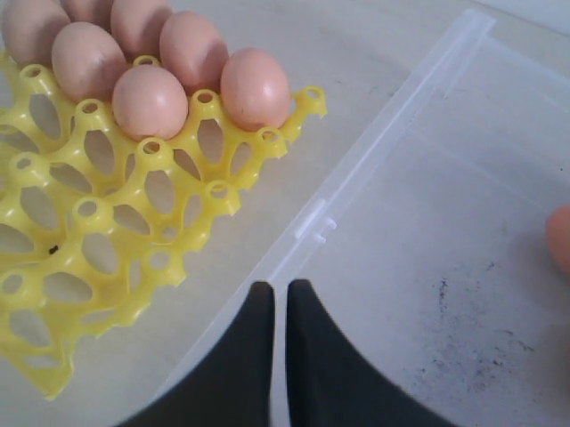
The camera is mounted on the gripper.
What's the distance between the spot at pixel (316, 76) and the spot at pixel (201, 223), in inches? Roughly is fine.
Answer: 7
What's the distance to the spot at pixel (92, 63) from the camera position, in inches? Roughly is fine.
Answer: 10
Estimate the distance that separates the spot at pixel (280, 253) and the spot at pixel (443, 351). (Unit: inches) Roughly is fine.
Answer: 4
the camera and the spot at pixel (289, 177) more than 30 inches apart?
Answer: no
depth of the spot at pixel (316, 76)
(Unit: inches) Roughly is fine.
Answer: 14
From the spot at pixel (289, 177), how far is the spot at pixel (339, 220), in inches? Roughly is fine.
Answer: 2
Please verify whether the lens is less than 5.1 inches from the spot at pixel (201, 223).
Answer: no
